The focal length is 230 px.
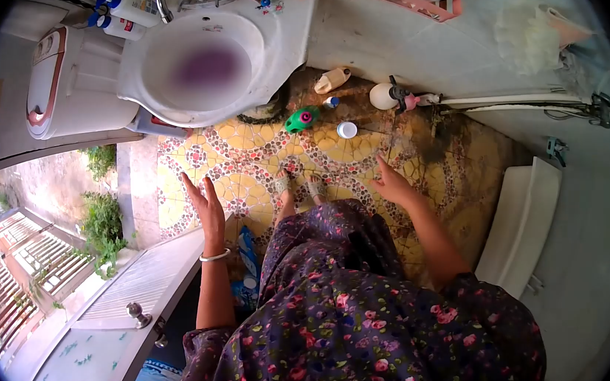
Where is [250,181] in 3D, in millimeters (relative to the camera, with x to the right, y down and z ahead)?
(-326, -53, 1337)

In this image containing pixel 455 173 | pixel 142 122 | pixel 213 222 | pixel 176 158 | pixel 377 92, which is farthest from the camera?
pixel 455 173

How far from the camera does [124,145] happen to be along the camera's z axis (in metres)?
1.222

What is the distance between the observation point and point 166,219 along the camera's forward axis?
1387 millimetres

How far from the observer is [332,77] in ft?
3.357

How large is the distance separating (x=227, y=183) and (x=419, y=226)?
1.167 m

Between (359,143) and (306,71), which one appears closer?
(306,71)

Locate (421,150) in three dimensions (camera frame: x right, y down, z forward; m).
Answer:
(0.784, -0.274, 1.378)

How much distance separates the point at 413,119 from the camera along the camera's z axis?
1.325 m

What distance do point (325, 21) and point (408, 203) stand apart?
0.648 metres

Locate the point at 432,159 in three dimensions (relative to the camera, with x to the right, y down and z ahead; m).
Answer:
(0.895, -0.227, 1.410)

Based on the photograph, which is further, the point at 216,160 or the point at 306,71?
the point at 216,160

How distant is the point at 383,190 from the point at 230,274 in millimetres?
1343

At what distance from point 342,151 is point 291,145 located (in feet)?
1.003

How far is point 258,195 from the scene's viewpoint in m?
1.374

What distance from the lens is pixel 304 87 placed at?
1.235 metres

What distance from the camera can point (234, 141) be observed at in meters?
1.278

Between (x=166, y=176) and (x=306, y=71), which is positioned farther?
(x=166, y=176)

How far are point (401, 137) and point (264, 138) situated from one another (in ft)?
2.813

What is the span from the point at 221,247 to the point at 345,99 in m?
1.137

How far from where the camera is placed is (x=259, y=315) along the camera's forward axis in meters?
0.266

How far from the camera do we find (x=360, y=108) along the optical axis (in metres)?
1.288

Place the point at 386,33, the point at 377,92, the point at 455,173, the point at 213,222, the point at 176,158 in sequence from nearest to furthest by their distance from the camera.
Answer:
the point at 213,222, the point at 386,33, the point at 377,92, the point at 176,158, the point at 455,173
